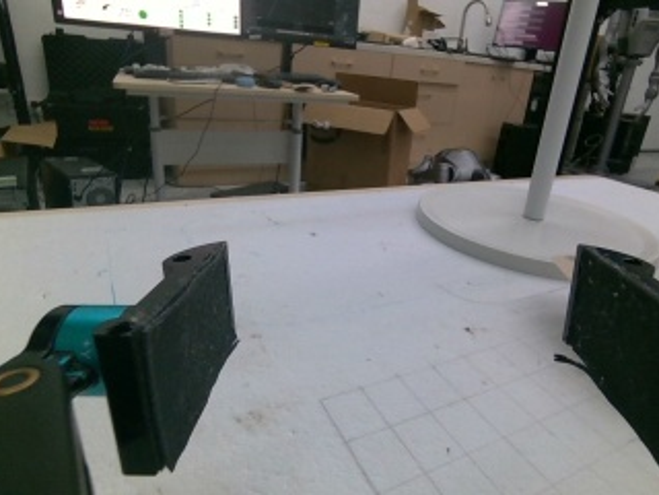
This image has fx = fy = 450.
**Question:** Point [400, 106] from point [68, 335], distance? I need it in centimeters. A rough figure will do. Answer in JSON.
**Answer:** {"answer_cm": 261}

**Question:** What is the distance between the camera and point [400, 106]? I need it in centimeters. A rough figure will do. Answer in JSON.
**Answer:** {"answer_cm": 251}

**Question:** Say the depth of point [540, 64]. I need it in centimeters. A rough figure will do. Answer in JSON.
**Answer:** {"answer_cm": 325}

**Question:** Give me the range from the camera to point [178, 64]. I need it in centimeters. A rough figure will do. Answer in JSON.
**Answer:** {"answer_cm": 230}

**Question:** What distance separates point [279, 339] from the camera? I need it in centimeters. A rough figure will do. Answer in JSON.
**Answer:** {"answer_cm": 23}

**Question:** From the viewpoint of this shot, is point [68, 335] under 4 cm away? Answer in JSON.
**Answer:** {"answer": false}

